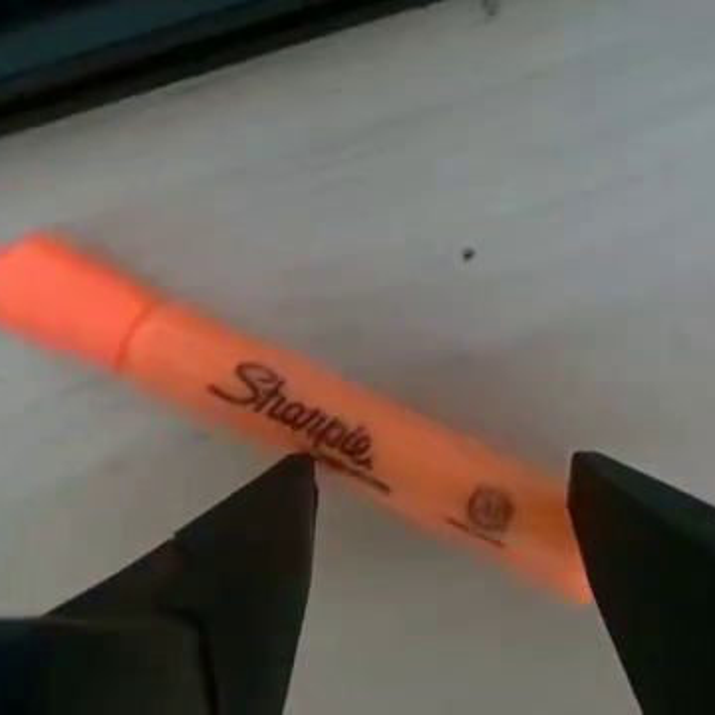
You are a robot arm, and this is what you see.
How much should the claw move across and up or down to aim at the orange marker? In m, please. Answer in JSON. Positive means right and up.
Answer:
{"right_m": -0.027, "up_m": 0.011}
